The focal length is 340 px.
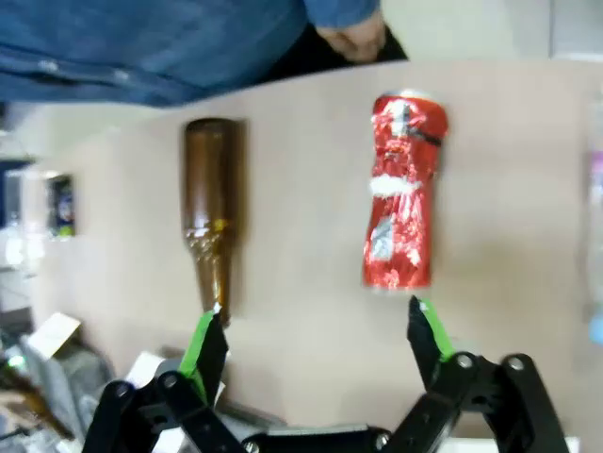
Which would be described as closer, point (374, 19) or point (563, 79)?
point (563, 79)

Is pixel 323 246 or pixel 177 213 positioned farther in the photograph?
pixel 177 213

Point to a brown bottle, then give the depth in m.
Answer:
[209, 202], 0.295 m

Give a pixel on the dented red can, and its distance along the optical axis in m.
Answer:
(400,193), 0.215 m

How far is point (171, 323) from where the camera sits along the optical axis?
0.396 metres

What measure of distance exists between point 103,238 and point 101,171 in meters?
0.100

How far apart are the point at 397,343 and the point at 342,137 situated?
17.5 centimetres

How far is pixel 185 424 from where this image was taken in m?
0.077

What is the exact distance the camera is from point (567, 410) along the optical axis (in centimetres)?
19.6

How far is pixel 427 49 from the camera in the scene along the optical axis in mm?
951

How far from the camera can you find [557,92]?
0.191 metres

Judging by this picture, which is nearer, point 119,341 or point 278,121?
point 278,121

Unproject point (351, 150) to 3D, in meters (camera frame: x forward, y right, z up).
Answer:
(0.273, 0.041, 0.067)

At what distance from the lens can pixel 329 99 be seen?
0.279 m

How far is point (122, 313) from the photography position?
449mm

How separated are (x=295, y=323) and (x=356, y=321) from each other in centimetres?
6.0

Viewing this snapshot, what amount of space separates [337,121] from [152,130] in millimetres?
244

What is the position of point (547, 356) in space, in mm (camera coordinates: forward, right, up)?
(207, 192, -96)

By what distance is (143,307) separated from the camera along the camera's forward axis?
1.380 ft
